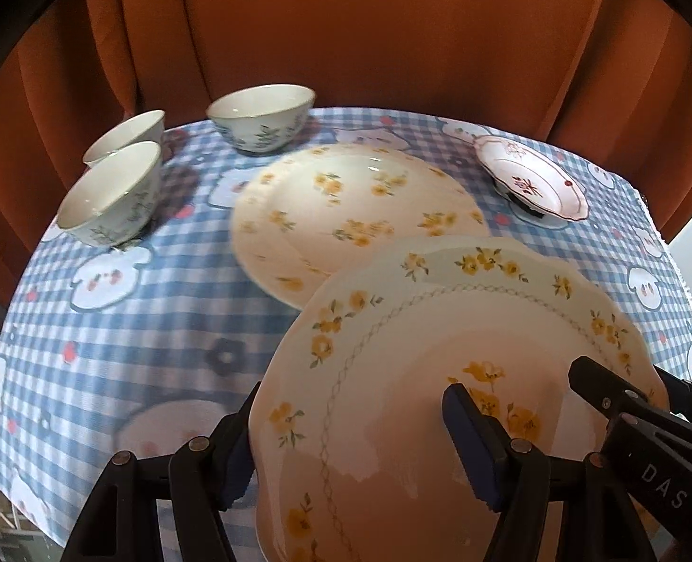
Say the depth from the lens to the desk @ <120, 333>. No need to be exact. approximately 0.19 meters
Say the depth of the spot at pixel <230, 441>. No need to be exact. approximately 0.07 meters
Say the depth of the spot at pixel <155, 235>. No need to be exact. approximately 0.25 meters
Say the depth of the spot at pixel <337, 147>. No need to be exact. approximately 0.28 meters
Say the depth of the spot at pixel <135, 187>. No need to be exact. approximately 0.18 meters
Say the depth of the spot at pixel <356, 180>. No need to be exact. approximately 0.28 meters
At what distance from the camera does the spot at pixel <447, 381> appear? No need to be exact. approximately 0.12 meters
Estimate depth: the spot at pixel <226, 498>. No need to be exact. approximately 0.06 meters
